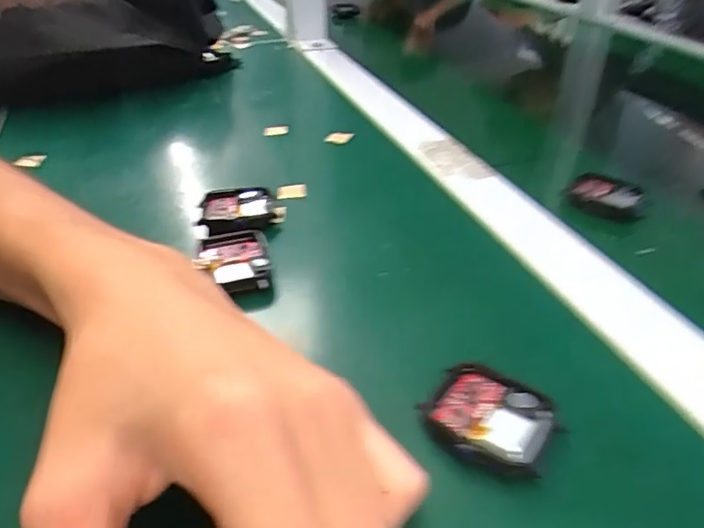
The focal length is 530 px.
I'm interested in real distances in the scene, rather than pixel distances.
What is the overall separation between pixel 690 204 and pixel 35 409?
3.784 feet

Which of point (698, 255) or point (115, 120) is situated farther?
point (698, 255)

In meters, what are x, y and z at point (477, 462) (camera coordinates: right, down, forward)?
(0.044, 0.069, 0.185)

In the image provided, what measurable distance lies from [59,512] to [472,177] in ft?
1.000

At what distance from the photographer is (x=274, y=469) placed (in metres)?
0.117

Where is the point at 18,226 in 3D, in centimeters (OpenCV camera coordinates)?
(-13.5, -1.5, 21.6)

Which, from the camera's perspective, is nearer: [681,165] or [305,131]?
[305,131]

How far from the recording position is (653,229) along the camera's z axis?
1.095m

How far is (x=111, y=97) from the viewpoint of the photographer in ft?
1.590

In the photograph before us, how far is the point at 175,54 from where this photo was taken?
0.507 meters

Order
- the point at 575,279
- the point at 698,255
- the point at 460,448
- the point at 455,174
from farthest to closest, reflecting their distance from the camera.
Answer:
1. the point at 698,255
2. the point at 455,174
3. the point at 575,279
4. the point at 460,448

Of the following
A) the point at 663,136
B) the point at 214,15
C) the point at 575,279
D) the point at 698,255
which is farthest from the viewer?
the point at 698,255

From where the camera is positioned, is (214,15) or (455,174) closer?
(455,174)

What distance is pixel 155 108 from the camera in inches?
19.75

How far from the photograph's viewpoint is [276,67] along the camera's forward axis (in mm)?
557

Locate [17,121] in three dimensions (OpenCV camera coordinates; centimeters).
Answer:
(-31.2, -13.3, 49.7)

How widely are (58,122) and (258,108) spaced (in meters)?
0.183

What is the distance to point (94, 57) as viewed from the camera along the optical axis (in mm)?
442

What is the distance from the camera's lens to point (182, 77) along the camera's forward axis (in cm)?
53.4

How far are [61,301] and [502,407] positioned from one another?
0.550 ft

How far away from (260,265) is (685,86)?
657 mm

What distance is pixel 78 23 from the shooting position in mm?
476

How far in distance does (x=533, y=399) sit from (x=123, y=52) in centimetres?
44.8
